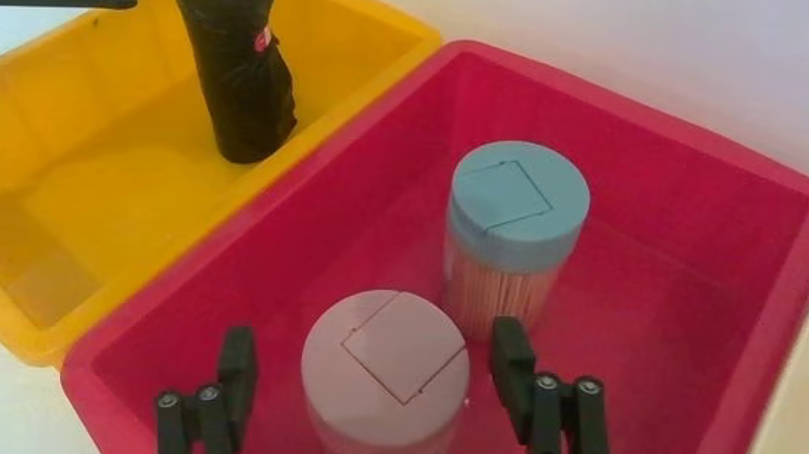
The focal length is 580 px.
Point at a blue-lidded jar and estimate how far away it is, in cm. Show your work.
Position in the image: (513, 224)
Endpoints: (449, 238), (575, 244)
Size in pixels = √((575 − 449)² + (244 − 238)²) = 126 px
Actual size ≈ 4.7 cm
Depth = focal length × actual size ÷ size in pixels = 580 × 4.7 ÷ 126 = 21.6 cm
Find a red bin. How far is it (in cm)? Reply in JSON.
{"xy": [699, 343], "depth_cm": 26.8}
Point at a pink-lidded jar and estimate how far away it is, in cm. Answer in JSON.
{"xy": [386, 362], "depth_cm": 16.8}
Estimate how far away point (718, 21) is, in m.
0.269
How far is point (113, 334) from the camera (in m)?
0.205
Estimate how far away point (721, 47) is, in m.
0.275
